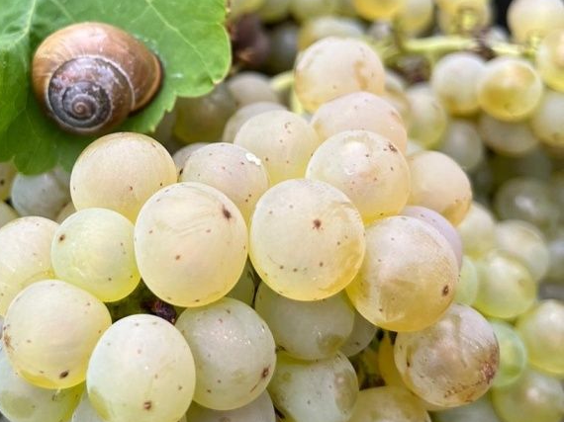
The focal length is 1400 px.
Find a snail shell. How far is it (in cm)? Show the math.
Pixel: (93, 76)
Edge pixels: (32, 80), (162, 71)
Size in the image = sqrt((162 - 32)**2 + (80 - 71)**2) = 130 px
Real size ~ 1.9 cm
Distance = focal length * real size / size in the image = 1400 * 1.9 / 130 = 20.5 cm
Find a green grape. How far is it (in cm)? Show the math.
Pixel: (190, 244)
Edge pixels: (184, 184), (196, 306)
Size in the image = sqrt((196 - 184)**2 + (306 - 184)**2) = 123 px
Real size ~ 1.5 cm
Distance = focal length * real size / size in the image = 1400 * 1.5 / 123 = 17.1 cm
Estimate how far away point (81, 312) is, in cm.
17.7
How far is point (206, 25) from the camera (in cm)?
21.4
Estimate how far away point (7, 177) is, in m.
0.211
